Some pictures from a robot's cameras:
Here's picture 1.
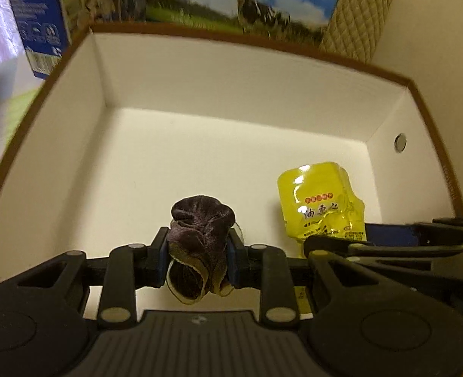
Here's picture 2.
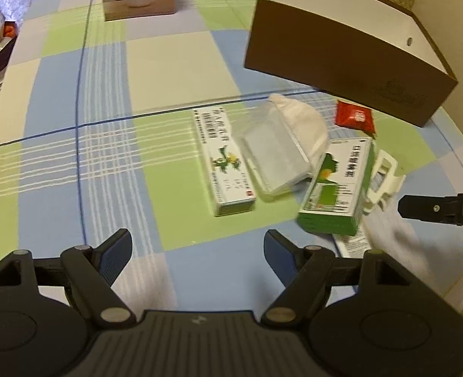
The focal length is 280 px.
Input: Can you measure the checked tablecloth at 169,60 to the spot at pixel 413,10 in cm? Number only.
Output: 104.8
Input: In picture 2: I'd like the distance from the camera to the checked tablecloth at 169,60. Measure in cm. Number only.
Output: 37.6
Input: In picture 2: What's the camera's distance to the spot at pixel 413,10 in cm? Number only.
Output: 77.5
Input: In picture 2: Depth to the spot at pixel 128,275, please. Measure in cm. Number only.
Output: 23.1
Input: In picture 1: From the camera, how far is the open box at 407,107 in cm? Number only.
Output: 25.6
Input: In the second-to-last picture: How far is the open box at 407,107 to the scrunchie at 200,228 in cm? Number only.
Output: 26.1
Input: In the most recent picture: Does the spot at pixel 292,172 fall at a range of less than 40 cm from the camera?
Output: Yes
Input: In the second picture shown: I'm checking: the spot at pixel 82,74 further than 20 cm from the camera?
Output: Yes
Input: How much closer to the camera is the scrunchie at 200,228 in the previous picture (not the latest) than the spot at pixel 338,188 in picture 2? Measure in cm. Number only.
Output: 12.0
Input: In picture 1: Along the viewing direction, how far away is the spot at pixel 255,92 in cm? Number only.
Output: 27.9
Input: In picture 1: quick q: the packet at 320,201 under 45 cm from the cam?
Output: Yes
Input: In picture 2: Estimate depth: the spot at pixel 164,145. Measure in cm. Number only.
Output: 30.7
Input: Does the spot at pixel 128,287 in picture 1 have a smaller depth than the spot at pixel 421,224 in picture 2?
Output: Yes
